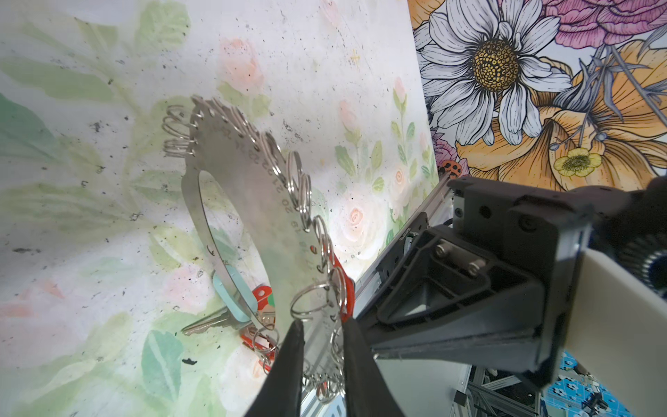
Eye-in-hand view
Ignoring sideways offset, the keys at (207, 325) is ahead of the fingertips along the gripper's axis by 7.0 centimetres.
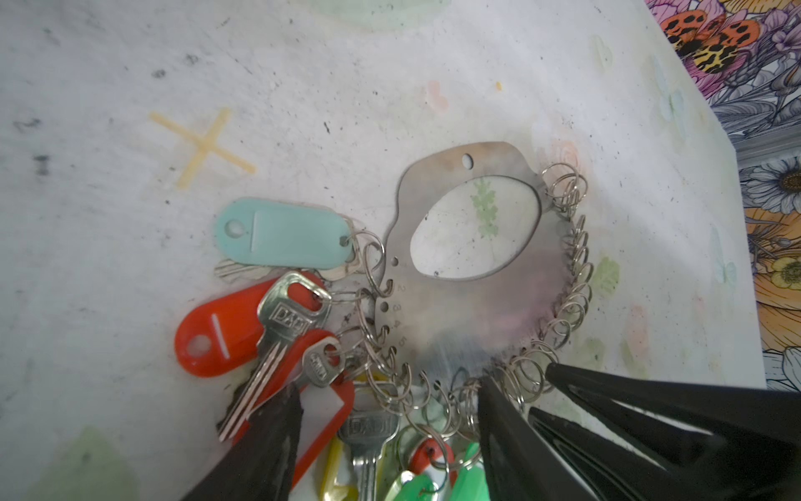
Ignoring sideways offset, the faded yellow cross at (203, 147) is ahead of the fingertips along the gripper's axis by 4.1 centimetres.
